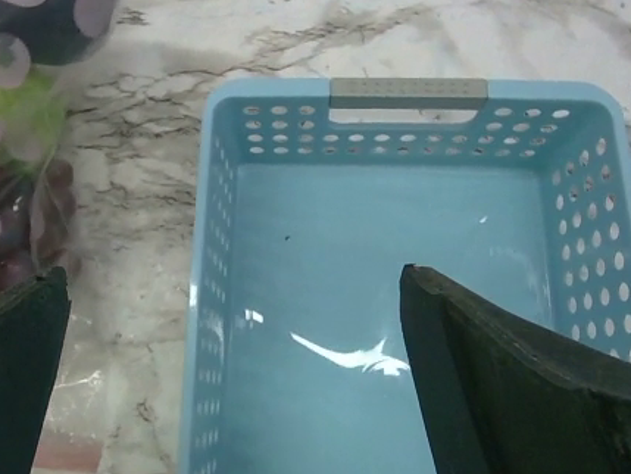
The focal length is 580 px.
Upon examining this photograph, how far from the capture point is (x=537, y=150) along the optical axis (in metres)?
0.348

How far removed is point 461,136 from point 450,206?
1.92 inches

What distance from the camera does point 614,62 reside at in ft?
1.311

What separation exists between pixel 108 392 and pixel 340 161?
0.649 ft

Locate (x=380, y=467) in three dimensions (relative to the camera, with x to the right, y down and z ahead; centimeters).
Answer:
(3.5, 12.6, 32.7)

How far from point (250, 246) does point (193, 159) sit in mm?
71

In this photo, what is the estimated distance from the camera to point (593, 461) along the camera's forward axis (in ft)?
0.230

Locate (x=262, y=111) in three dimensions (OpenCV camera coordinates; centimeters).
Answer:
(-2.9, -6.8, 30.6)

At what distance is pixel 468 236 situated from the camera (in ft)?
1.185

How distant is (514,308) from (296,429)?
0.474 feet

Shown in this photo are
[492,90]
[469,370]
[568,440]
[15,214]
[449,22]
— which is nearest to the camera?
[568,440]

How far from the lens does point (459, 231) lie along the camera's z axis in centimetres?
36.2

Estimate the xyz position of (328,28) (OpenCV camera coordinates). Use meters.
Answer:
(0.009, -0.146, 0.399)

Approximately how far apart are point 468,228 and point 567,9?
0.591 ft

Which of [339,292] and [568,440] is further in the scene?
[339,292]

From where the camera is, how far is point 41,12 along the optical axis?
253 mm

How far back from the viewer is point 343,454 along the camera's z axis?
1.076 ft

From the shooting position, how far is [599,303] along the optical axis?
307mm

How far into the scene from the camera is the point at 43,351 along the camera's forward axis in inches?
4.97

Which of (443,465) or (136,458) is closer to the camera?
(443,465)

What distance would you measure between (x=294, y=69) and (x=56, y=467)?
288mm

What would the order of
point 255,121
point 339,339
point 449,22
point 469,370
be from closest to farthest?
point 469,370 → point 255,121 → point 339,339 → point 449,22

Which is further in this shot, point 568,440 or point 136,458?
point 136,458
